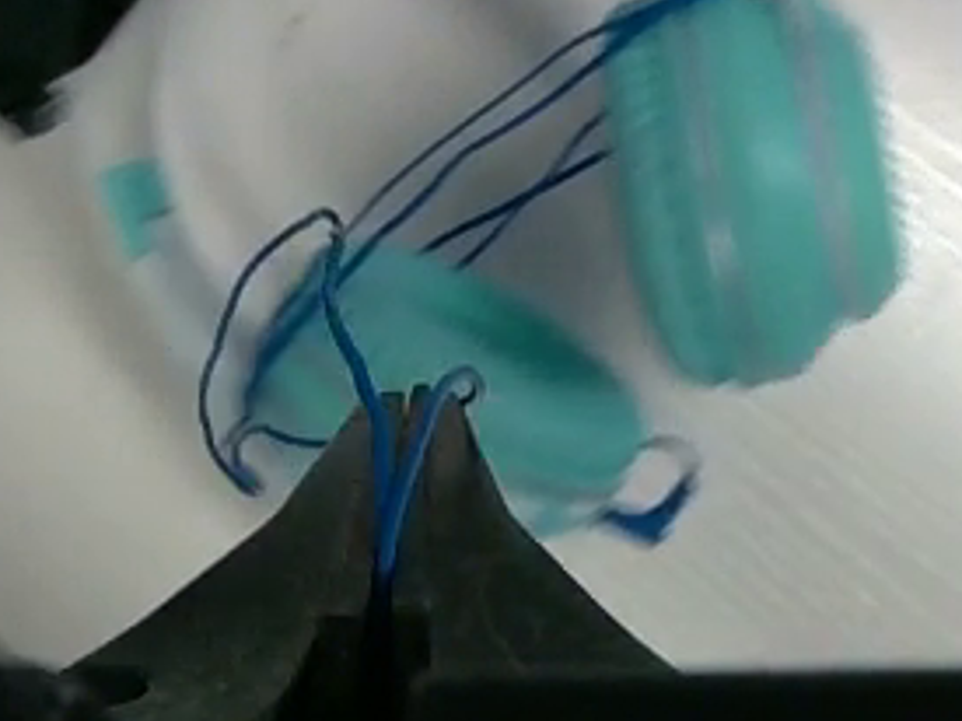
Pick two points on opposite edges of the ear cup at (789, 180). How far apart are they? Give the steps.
Physical size: about 5.2 cm
Opposite edges: (625, 207), (884, 166)
Size in the image = sqrt((884 - 625)^2 + (207 - 166)^2) = 262 px
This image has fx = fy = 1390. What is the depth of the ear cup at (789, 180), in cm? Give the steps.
Distance = focal length * physical size / size in the image = 1390 * 5.2 / 262 = 27.6 cm
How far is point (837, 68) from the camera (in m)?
0.27
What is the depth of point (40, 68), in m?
0.26
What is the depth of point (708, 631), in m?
0.39
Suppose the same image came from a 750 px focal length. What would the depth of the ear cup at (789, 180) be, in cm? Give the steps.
Distance = focal length * physical size / size in the image = 750 * 5.2 / 262 = 14.9 cm
